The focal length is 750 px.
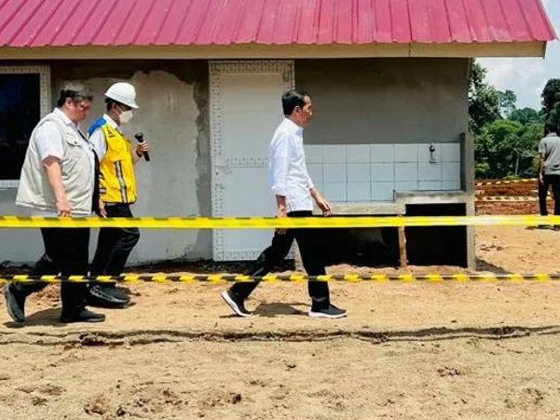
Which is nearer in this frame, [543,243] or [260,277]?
[260,277]

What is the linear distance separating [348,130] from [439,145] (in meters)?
1.04

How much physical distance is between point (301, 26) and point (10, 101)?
133 inches

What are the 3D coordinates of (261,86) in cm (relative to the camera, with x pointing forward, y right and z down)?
(844, -20, -139)

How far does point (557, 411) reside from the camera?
3945mm

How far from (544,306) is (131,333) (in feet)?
11.3

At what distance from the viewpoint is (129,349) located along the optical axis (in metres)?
5.23

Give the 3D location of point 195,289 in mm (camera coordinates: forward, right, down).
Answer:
(7610, -820, 774)

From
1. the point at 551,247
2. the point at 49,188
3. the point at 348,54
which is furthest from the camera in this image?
the point at 551,247

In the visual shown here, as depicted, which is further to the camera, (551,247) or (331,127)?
(551,247)

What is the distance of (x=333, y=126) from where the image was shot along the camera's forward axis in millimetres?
8440

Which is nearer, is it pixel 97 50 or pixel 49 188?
pixel 49 188

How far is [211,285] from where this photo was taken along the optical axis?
26.0 feet

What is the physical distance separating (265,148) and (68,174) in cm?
316

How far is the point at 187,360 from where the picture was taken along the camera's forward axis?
4.96 meters

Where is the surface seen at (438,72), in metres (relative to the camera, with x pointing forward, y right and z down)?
(8.30, 1.78, -1.55)

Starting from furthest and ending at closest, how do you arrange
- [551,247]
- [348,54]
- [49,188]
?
[551,247] > [348,54] > [49,188]

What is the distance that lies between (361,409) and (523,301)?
10.2 ft

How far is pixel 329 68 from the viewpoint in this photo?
27.6 ft

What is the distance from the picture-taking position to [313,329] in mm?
5529

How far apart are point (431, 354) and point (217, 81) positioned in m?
4.62

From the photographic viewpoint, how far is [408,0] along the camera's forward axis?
8391mm

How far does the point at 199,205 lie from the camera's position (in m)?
8.66
